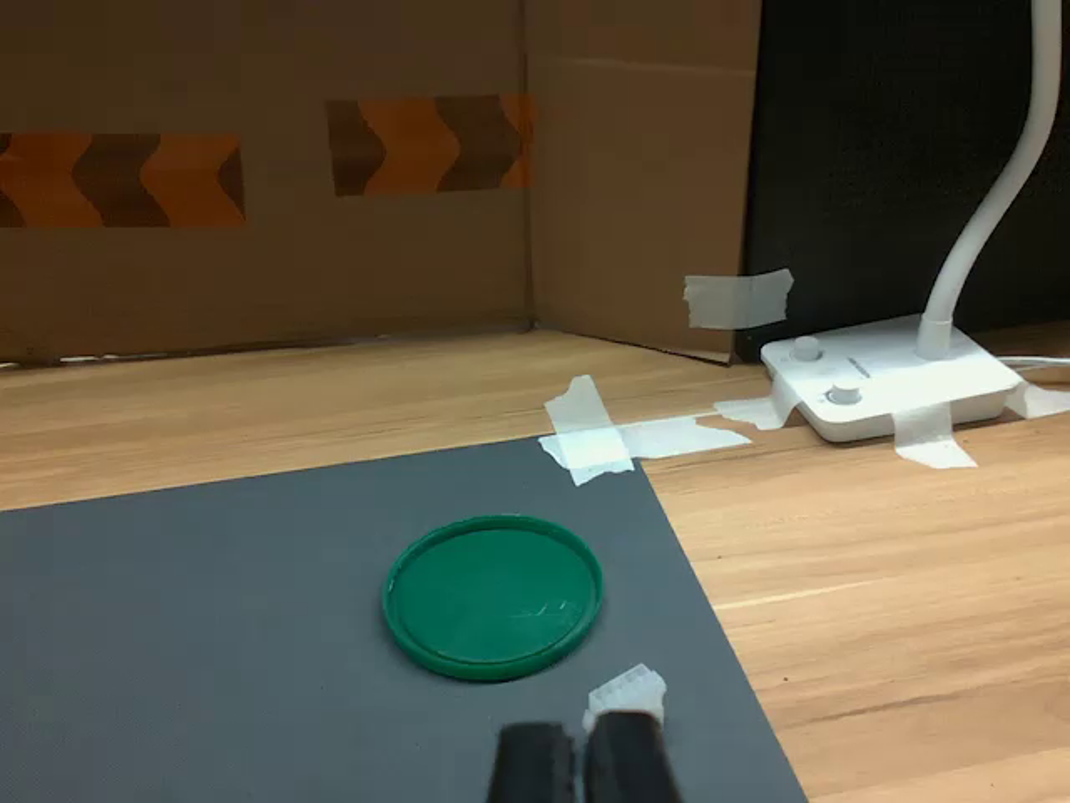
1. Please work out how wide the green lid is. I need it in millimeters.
84
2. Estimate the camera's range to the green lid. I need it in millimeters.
397
